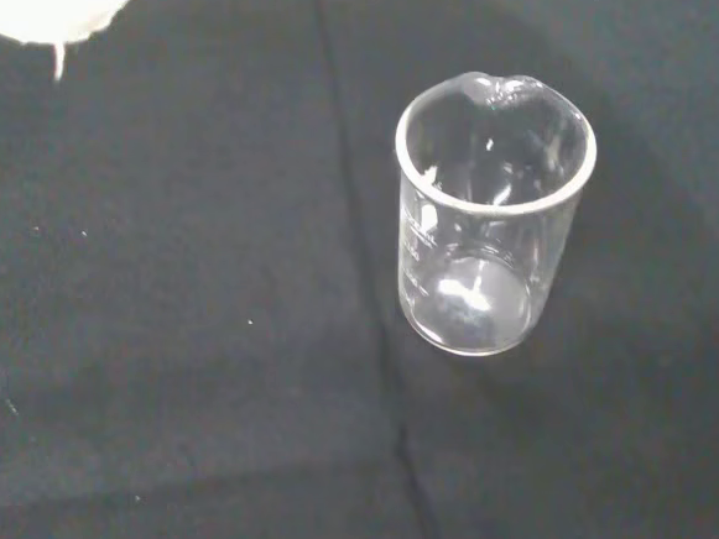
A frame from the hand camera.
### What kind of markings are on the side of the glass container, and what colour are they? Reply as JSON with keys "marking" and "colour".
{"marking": "graduation lines", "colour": "white"}

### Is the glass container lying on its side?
No, it's standing upright.

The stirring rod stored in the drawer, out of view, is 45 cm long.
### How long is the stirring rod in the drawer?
The stirring rod is 45 cm long.

### How far away does the point @ <154, 352> sit from the point where this was shot, in inches?
Roughly 12.9 inches.

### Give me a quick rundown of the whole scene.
A clear glass beaker stands upright on a dark, creased fabric-like surface with a few light specks on it. Something bright white with a thin pointed bit hanging off it pokes into the top-left corner.

